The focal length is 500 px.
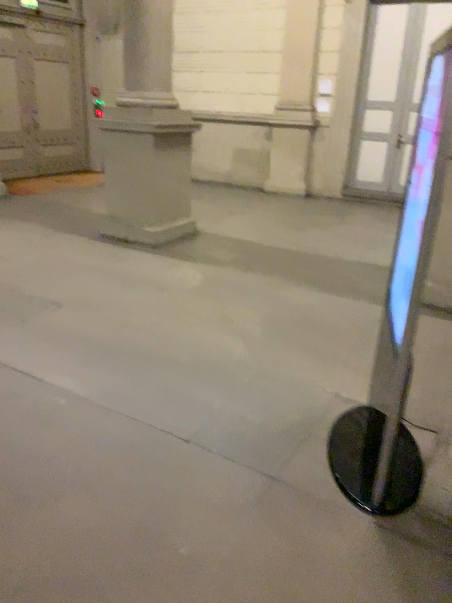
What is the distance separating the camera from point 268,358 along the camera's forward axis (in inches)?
132

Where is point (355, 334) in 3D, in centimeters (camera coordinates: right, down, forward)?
(97, 30, 375)

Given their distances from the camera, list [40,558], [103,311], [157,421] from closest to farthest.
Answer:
[40,558] → [157,421] → [103,311]

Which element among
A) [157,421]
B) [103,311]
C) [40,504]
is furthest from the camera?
[103,311]

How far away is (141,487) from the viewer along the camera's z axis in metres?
2.16

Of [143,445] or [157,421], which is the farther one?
[157,421]

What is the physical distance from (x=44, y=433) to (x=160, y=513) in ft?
2.59

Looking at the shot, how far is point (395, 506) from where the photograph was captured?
6.94ft

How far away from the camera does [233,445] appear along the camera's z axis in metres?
2.47

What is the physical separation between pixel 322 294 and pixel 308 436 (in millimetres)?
2145

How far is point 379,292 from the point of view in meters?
4.65

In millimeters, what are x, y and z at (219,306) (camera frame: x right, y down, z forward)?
(-51, 94, 4172)

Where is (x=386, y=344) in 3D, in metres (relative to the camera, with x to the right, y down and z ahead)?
(1.14, 0.35, 3.55)

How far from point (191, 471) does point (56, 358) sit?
54.0 inches

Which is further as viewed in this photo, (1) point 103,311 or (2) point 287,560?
(1) point 103,311

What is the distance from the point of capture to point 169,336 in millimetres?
3586

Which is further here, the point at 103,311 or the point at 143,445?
the point at 103,311

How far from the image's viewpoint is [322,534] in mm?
1971

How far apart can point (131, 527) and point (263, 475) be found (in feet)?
2.07

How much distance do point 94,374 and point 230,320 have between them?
124 cm

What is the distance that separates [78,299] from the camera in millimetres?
4156

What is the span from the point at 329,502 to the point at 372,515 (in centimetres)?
18

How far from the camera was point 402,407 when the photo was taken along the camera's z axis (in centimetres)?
217
